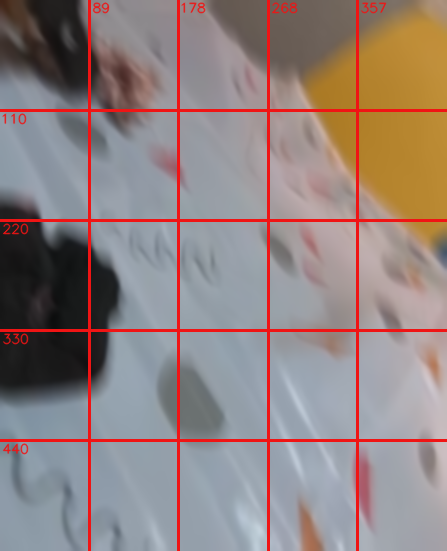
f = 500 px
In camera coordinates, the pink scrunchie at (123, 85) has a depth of 245 mm.
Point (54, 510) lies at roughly 107 mm from the camera.
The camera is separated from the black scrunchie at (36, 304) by 109 mm.
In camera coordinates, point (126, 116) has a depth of 250 mm.
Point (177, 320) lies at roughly 190 mm from the camera.
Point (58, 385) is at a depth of 117 mm.
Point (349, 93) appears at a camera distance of 861 mm.
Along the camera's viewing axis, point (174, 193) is 253 mm out.
